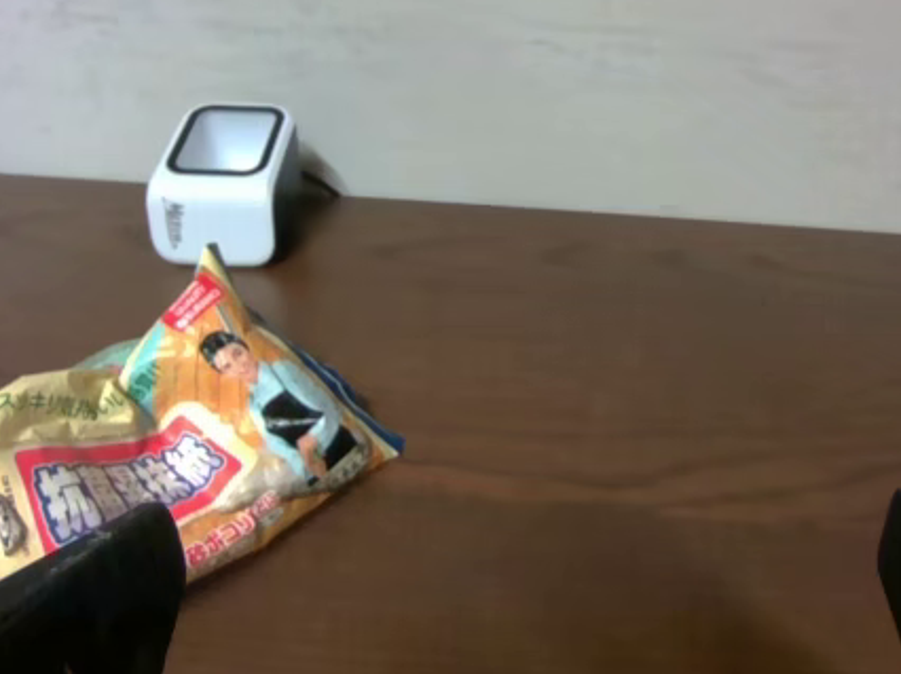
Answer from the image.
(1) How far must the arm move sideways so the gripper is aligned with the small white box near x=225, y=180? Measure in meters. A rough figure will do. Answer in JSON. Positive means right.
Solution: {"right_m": -0.20}
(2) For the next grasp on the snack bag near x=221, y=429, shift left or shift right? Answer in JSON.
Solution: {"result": "left"}
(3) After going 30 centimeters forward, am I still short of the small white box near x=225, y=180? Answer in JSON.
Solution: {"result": true}
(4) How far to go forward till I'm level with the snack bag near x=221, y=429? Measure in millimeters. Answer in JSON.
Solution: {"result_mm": 162}
